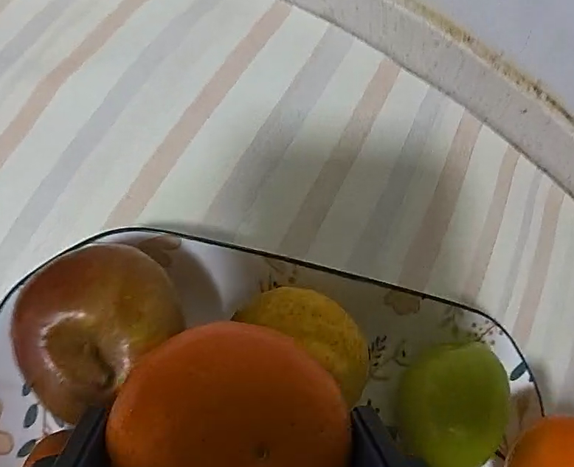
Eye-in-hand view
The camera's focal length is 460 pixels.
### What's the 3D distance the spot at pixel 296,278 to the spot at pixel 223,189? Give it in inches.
Around 2.5in.

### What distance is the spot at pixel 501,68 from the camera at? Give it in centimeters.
Around 25.0cm.

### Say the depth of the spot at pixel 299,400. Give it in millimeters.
Around 94mm.

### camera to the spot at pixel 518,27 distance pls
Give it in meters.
Around 0.224m.

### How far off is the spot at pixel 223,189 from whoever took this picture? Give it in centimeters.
Around 22.8cm.

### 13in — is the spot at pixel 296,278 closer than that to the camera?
Yes.

